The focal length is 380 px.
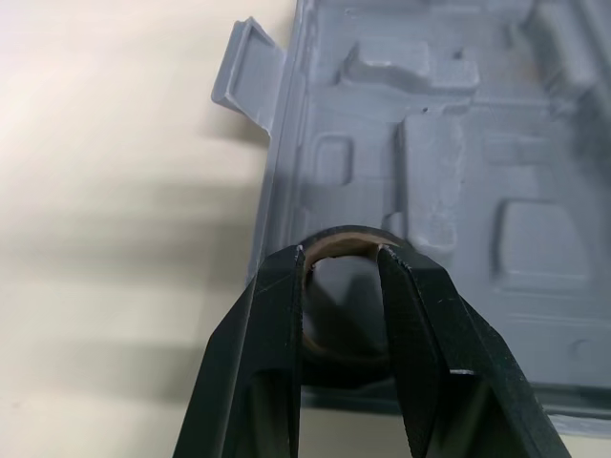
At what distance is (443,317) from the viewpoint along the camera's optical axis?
0.214ft

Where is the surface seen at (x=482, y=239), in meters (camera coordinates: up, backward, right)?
(-0.003, -0.114, 0.052)

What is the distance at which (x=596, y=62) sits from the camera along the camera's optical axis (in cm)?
13.9

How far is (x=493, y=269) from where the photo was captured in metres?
0.109

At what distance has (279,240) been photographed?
0.361 feet

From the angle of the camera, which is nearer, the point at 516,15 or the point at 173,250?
the point at 173,250

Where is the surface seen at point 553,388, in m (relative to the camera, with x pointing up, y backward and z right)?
(-0.040, -0.095, 0.062)

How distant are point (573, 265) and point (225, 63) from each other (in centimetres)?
12.4

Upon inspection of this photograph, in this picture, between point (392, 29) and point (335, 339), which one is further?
point (392, 29)

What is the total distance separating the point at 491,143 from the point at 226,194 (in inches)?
3.75

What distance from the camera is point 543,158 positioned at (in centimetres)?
12.8

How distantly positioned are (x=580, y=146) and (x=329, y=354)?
0.113m

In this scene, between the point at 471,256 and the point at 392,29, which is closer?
the point at 471,256

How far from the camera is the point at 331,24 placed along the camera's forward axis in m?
0.166

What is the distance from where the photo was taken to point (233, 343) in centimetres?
6.3

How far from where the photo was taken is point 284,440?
0.212 ft

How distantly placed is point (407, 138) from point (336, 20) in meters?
0.076
